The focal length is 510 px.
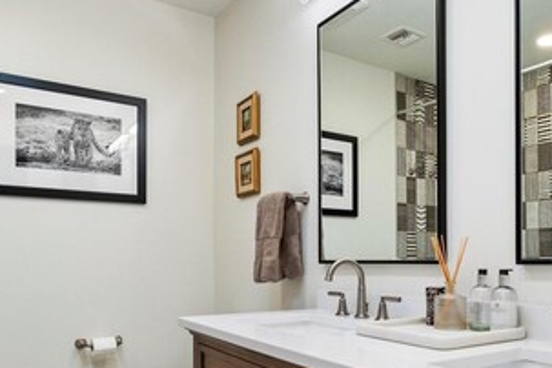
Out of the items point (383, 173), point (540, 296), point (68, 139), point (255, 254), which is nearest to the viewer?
point (540, 296)

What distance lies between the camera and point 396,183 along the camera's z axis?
168cm

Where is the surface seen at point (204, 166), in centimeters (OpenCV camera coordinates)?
(-39, -8, 296)

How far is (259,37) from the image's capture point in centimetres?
262

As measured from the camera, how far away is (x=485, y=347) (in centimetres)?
106

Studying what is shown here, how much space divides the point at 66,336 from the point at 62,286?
0.78 ft

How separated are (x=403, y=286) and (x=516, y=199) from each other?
490 millimetres

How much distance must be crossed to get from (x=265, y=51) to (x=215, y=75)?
58 centimetres

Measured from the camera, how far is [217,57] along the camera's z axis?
3054mm

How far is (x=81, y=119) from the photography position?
2.66 metres

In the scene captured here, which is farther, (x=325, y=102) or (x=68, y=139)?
(x=68, y=139)

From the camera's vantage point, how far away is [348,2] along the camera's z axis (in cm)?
198

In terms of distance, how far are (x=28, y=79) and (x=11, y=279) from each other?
936 millimetres

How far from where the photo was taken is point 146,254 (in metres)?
2.73

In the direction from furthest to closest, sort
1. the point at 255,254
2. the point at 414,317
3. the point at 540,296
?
the point at 255,254
the point at 414,317
the point at 540,296

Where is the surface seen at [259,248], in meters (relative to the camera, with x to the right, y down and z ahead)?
(-0.06, 0.29, 2.17)

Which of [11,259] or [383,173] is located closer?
[383,173]

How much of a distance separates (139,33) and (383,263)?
1911 mm

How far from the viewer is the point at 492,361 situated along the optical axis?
0.98m

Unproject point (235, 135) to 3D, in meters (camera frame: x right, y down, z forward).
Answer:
(-0.20, -0.24, 2.76)

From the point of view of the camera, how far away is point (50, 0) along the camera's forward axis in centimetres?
270

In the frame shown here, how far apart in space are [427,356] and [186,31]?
2.49m

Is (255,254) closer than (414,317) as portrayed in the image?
No
